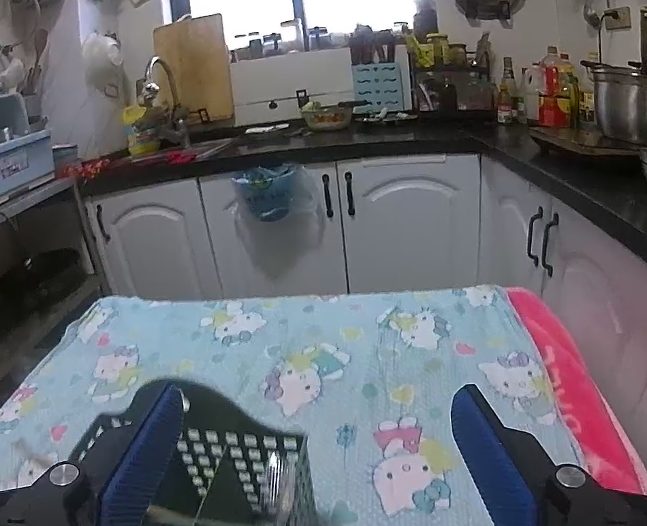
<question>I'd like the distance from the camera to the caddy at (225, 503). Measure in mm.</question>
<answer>259</answer>
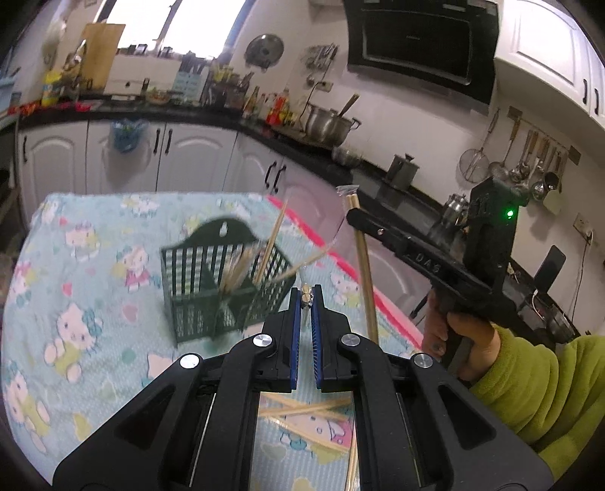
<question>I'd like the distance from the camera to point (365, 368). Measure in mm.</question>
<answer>61</answer>
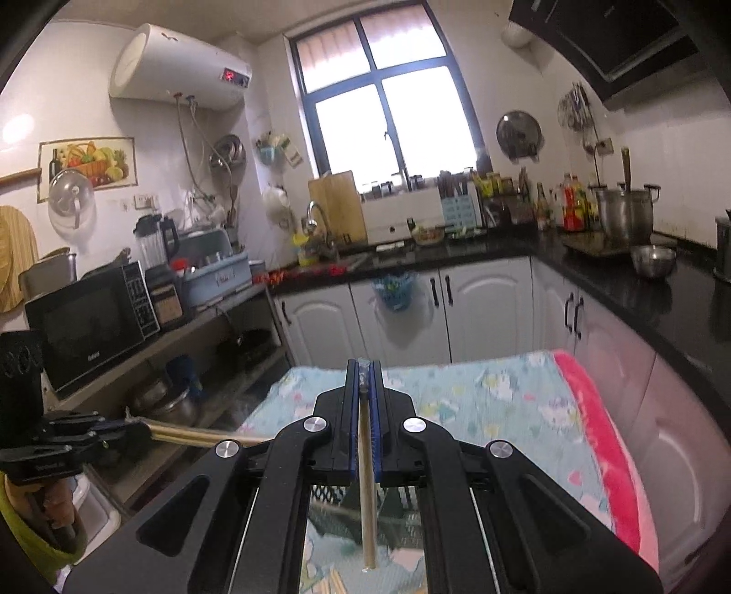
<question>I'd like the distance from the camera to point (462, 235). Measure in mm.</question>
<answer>1450</answer>
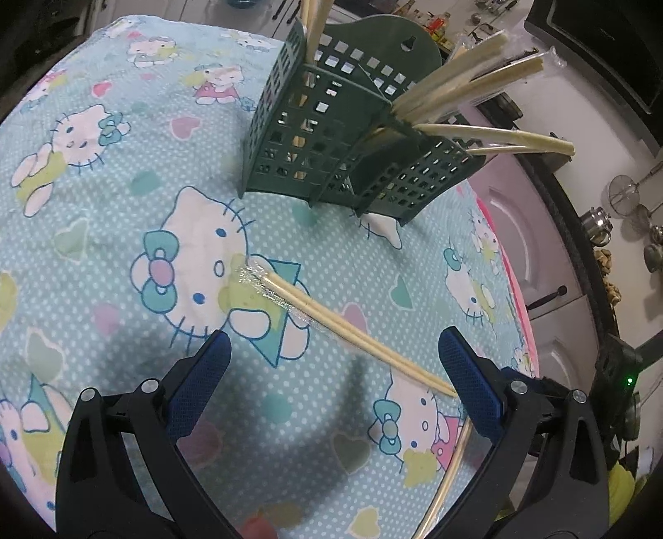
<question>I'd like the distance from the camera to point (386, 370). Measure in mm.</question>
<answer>169</answer>
